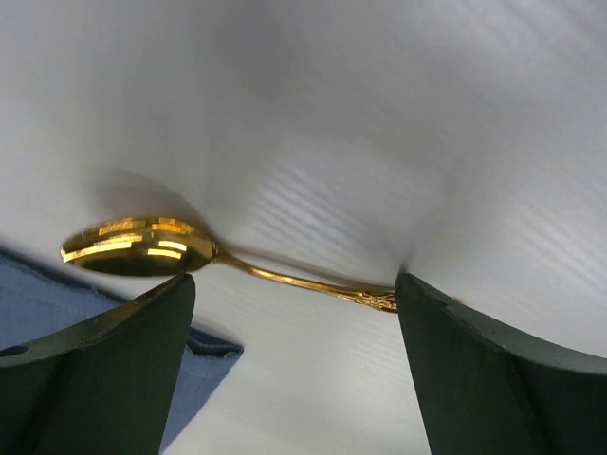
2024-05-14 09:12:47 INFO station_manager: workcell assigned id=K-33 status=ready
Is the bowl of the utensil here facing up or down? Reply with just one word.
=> Down
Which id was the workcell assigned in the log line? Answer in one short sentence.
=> The workcell was assigned the id K-33.
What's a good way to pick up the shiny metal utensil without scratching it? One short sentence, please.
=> Grip it gently by the handle and lift it straight up rather than dragging it.
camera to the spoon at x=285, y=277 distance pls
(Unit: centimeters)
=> 15.6cm
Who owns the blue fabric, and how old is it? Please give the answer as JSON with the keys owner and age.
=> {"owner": "can't tell from the photo", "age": "can't tell from the photo"}
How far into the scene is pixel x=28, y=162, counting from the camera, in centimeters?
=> 13.6cm
